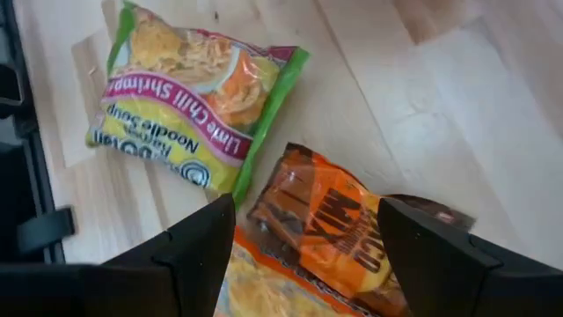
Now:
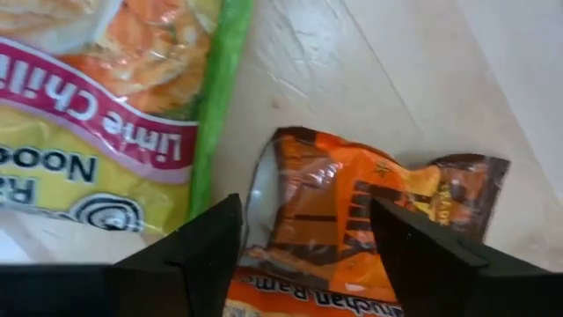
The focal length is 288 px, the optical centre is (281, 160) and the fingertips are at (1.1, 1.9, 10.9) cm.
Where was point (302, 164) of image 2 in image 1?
[295, 164]
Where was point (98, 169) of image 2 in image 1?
[198, 148]
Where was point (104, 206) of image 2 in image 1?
[194, 167]
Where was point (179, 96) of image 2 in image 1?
[244, 119]
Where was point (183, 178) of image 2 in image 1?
[236, 164]
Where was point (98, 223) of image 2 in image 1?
[189, 177]
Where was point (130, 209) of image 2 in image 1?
[205, 173]
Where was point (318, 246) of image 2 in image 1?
[292, 216]
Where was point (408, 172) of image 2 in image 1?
[367, 193]
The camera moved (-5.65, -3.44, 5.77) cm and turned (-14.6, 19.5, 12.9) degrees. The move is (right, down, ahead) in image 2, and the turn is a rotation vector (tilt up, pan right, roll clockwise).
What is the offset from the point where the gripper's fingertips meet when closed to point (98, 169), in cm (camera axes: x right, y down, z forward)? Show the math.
In image 1: (198, 148)
Lens distortion: small
With the camera's turn undone = (198, 148) rotated by (14.6, -19.5, -12.9) degrees = (59, 99)
Parallax in y = 99 - 169 = -70 px
Pixels from centre = 99 - 160 = -61 px
Depth = (focal length · move down - pixels from centre · move ahead) / parallax = (288 · (-3.44) - (-61) · 5.77) / (-70) = (-990.72 - (-351.97)) / (-70) = -638.75 / (-70) = 9.1 cm
Right of the camera = (x - centre x) · depth / focal length = (98 - 281) · 9.1 / 288 = -5.8 cm
Down from the camera = (y - centre y) · depth / focal length = (169 - 160) · 9.1 / 288 = 0.3 cm
From the fingertips = (right, down, depth) - fingertips = (-5.8, 0.3, 9.1) - (1.1, 1.9, 10.9) = (-6.9, -1.6, -1.8) cm
Between the fingers? no
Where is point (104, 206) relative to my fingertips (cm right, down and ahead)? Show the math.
In image 1: (194, 167)
Lens distortion: small
With the camera's turn undone = (194, 167) rotated by (14.6, -19.5, -12.9) degrees = (62, 123)
Parallax in y = 123 - 206 = -83 px
Pixels from centre = 123 - 160 = -37 px
Depth = (focal length · move down - pixels from centre · move ahead) / parallax = (288 · (-3.44) - (-37) · 5.77) / (-83) = (-990.72 - (-213.49)) / (-83) = -777.23 / (-83) = 9.4 cm
Right of the camera = (x - centre x) · depth / focal length = (104 - 281) · 9.4 / 288 = -5.8 cm
Down from the camera = (y - centre y) · depth / focal length = (206 - 160) · 9.4 / 288 = 1.5 cm
From the fingertips = (right, down, depth) - fingertips = (-5.8, 1.5, 9.4) - (1.1, 1.9, 10.9) = (-6.9, -0.4, -1.5) cm
Between the fingers? no
